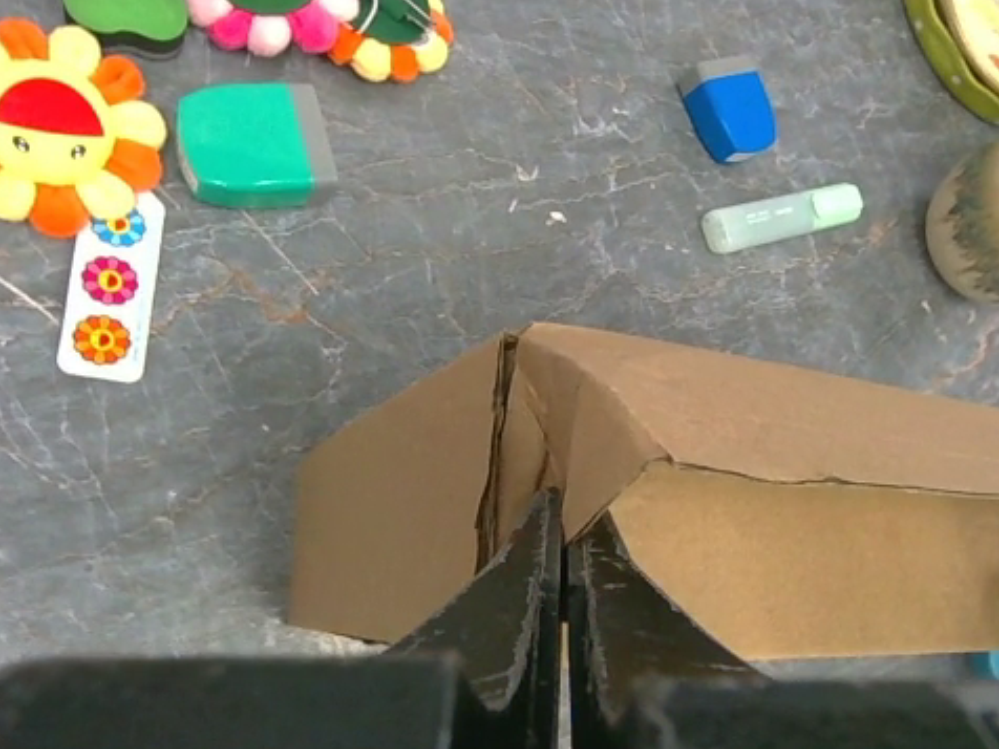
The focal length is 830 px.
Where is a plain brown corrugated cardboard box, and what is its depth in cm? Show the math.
Pixel: (821, 515)
Edges: (759, 658), (772, 364)
Apparent size = sqrt((772 - 759)^2 + (658 - 364)^2) = 294 px
True size: about 6.4 cm
Distance from the camera = focal length * true size / apparent size = 830 * 6.4 / 294 = 18.1 cm
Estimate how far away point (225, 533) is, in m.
0.29
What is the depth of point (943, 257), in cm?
50.9
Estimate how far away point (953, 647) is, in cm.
20.5
